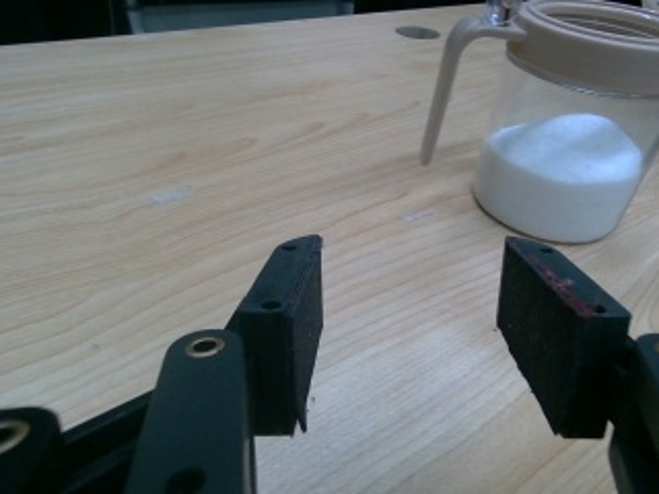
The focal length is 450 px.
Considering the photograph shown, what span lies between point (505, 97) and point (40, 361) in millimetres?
210

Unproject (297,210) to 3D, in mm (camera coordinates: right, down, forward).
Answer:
(-15, -18, 226)

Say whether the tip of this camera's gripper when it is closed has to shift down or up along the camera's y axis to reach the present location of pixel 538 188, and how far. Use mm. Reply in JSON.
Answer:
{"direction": "up", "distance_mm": 35}

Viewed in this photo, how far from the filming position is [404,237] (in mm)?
212

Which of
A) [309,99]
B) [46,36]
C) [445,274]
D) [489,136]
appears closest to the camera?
[445,274]

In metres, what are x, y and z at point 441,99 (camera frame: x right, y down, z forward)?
(0.052, -0.068, 0.202)

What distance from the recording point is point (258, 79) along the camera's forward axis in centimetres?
35.6

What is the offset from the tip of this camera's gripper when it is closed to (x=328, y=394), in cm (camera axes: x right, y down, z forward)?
(-2.0, 4.1, 3.7)

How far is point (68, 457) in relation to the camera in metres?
0.061

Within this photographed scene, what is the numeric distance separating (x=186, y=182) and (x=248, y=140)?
5.5 centimetres

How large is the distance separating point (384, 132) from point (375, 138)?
0.011 m

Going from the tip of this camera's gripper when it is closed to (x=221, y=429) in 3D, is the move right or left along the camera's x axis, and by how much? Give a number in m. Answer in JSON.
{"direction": "left", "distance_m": 0.032}

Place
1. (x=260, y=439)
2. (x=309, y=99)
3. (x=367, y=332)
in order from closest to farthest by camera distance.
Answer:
(x=260, y=439), (x=367, y=332), (x=309, y=99)

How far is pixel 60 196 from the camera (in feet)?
0.757

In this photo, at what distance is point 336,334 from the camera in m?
0.168

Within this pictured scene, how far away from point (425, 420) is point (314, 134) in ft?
0.656

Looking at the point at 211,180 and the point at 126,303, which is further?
the point at 211,180

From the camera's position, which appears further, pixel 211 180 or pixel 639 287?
pixel 211 180

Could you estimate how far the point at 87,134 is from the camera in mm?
279

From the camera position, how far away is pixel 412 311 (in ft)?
0.580

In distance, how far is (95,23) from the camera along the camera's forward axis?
57.21 inches

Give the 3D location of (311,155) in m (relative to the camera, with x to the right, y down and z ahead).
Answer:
(-0.010, -0.055, 0.268)

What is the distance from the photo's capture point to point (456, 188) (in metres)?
0.245

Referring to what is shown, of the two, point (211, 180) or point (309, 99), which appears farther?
point (309, 99)

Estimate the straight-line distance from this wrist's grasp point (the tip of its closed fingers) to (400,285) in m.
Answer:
0.077

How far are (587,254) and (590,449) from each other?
0.102 m

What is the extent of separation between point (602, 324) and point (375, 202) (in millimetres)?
172
